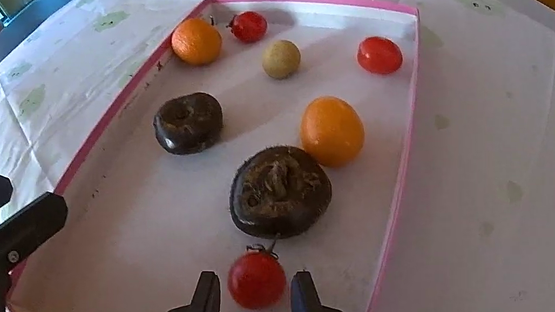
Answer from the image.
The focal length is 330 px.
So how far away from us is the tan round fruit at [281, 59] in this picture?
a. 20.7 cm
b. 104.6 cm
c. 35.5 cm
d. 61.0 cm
a

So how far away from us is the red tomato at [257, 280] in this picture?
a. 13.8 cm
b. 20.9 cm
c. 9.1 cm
a

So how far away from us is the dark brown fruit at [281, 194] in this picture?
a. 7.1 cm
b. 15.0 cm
b

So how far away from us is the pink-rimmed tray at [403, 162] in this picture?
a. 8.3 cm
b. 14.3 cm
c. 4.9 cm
b

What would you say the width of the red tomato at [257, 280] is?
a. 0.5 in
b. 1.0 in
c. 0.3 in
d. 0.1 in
b

